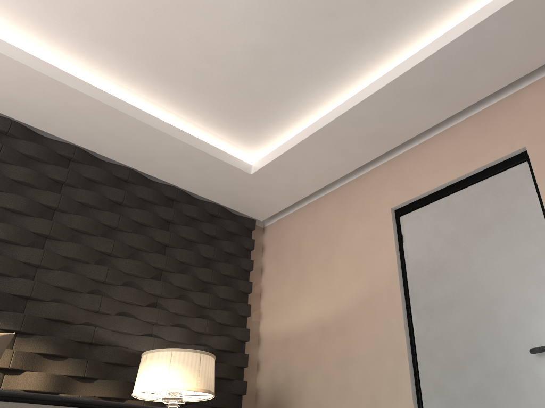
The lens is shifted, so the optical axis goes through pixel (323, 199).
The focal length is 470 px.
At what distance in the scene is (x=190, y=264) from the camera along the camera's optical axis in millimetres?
3620

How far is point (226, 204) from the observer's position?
159 inches

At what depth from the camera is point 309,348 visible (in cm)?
344

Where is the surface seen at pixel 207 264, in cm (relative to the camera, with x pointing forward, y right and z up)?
(375, -94, -52)

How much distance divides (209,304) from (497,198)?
7.28ft

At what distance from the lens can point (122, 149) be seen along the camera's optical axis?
334 cm

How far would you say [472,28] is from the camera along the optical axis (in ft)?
8.23

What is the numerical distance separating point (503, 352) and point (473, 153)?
1.22m

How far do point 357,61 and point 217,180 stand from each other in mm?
1496

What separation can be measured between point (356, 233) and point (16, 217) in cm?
222

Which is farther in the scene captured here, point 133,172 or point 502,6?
point 133,172

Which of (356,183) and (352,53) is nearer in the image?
(352,53)

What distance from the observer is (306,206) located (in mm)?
4071

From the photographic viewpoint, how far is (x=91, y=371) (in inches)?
111

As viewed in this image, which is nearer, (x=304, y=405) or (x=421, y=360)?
(x=421, y=360)

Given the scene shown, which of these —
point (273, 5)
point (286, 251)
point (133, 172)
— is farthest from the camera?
point (286, 251)

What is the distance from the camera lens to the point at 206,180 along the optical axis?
12.2 ft

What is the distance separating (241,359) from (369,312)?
115 centimetres

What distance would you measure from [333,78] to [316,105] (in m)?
0.29

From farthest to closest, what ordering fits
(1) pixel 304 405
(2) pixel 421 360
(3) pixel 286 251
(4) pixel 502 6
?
(3) pixel 286 251, (1) pixel 304 405, (2) pixel 421 360, (4) pixel 502 6

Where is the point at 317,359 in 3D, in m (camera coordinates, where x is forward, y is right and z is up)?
(3.34, -0.05, -1.15)

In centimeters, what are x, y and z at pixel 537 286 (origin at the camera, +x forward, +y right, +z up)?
(247, 113, -46)

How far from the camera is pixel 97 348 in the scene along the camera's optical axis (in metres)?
2.91
